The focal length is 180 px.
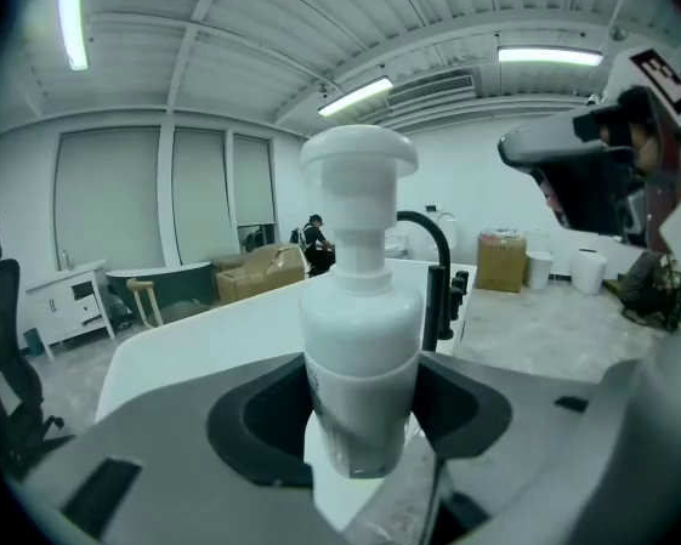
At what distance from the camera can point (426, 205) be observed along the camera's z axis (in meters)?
2.885

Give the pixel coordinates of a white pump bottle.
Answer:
[359,339]

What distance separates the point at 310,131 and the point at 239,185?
1762 millimetres

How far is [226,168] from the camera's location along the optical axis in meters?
2.408

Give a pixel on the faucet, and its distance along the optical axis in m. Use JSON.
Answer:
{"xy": [435, 273], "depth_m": 0.276}

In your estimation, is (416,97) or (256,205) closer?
(416,97)

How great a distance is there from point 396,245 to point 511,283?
1919 millimetres

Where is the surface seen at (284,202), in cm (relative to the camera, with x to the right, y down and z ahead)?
(-106.0, -130.1, 322.9)

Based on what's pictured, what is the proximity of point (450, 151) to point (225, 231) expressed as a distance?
389.6cm

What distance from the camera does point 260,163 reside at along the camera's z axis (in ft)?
9.344

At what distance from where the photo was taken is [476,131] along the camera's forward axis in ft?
6.394

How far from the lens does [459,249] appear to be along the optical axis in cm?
273.7

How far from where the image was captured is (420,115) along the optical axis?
6.767ft

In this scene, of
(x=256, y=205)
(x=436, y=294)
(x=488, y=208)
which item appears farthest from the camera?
(x=256, y=205)

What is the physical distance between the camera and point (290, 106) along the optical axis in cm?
217.8

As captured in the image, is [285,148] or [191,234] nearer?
[191,234]

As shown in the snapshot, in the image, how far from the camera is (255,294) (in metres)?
1.618

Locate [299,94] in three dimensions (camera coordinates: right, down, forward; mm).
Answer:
(-680, -2621, 2003)

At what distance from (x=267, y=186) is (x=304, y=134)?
127.3cm
